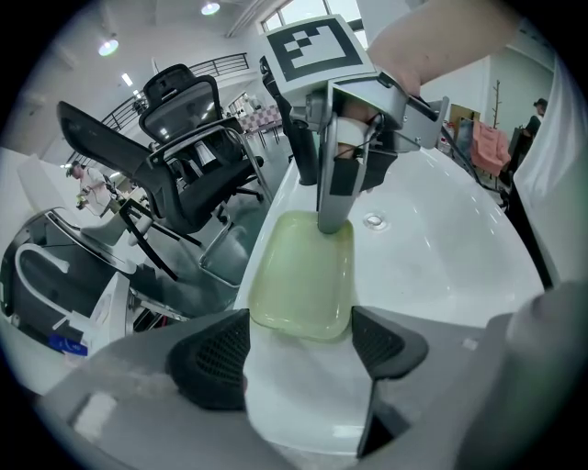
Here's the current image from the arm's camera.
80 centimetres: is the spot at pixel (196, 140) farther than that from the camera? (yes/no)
no
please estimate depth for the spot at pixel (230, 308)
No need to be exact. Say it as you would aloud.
sixty-two centimetres
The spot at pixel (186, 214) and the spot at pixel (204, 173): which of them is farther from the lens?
the spot at pixel (204, 173)
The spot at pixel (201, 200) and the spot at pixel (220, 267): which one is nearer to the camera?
the spot at pixel (201, 200)
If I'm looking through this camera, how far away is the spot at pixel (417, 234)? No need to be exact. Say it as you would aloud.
twenty-three centimetres
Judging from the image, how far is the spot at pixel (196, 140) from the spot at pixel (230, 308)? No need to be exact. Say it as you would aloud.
seventy-three centimetres
